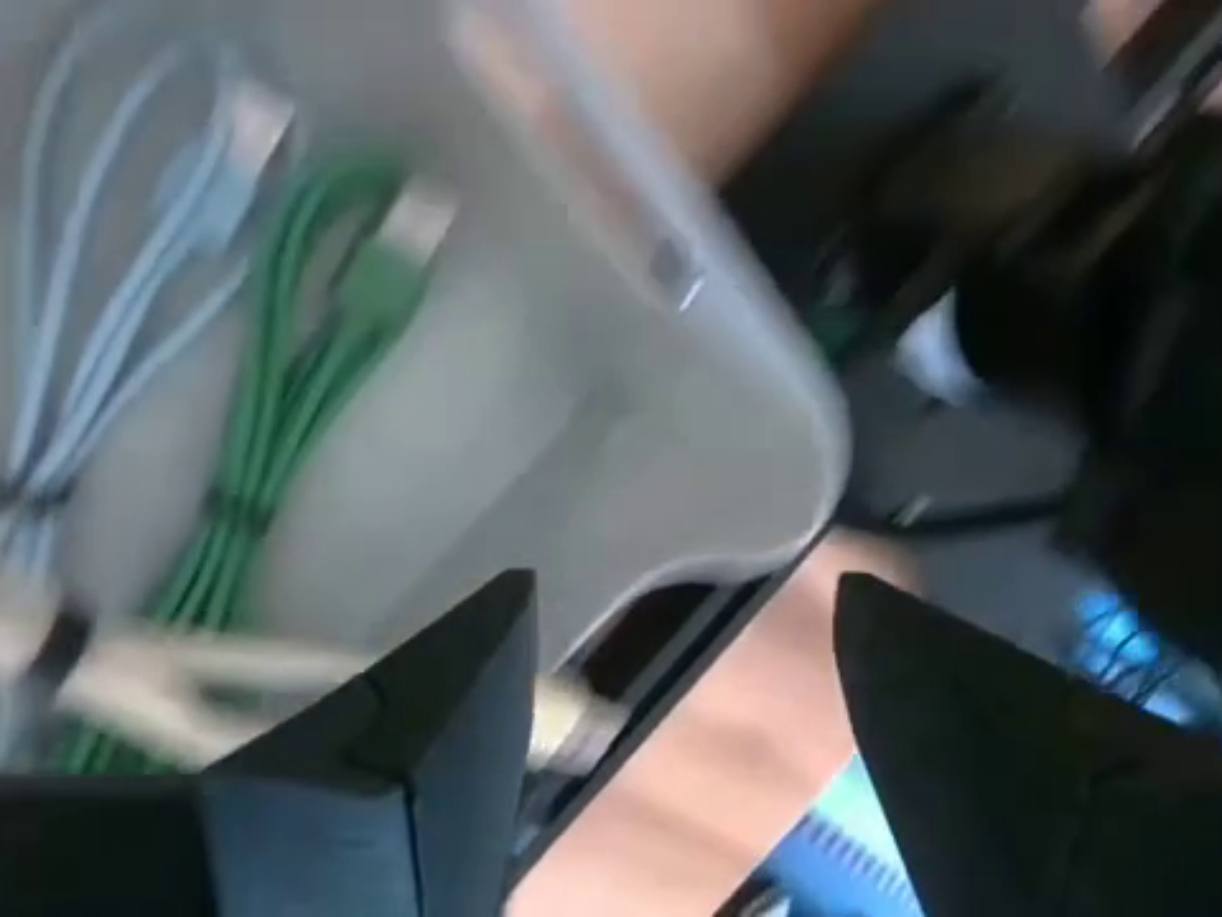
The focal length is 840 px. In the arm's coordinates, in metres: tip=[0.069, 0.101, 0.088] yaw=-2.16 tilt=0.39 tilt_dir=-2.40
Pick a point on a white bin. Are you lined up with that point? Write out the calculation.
White bin: pixel (589, 434)
Going straight down, the gripper lands at: (496, 363)
Offset right in the picture ≈ 0.019 m
Offset up in the picture ≈ -0.018 m
Picture right, in the arm's axes = (cos(yaw), sin(yaw)) = (cos(-2.16), sin(-2.16)) = (-0.556, -0.831)
Picture up, in the arm's axes = (-sin(yaw), cos(yaw)) = (0.831, -0.556)
Move = offset right * picture right + offset up * picture up = 0.019 * (-0.556, -0.831) + (-0.018) * (0.831, -0.556) = (-0.026, -0.006) m
Goal = tip + move = (0.069, 0.101) + (-0.026, -0.006) = (0.043, 0.095) m
Length of the move = sqrt((-0.026)^2 + (-0.006)^2) = 0.027 m
Lined up (within 0.02 m)? 0.027 >= 0.02, so no
